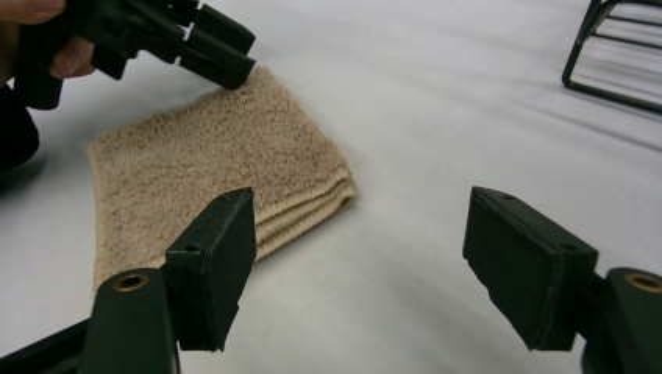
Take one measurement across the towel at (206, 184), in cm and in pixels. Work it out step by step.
Real span ≈ 13.2 cm
Endpoints: (97, 232), (322, 135)
Span in the image = √((322 − 97)² + (232 − 135)²) = 245 px
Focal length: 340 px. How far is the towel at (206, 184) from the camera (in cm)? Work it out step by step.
Depth = focal length × real span / span in the image = 340 × 13.2 / 245 = 18.3 cm
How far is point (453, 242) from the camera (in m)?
0.153
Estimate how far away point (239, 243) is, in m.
0.086
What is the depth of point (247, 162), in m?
0.191
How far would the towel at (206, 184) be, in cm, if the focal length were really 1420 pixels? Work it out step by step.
Depth = focal length × real span / span in the image = 1420 × 13.2 / 245 = 76.5 cm
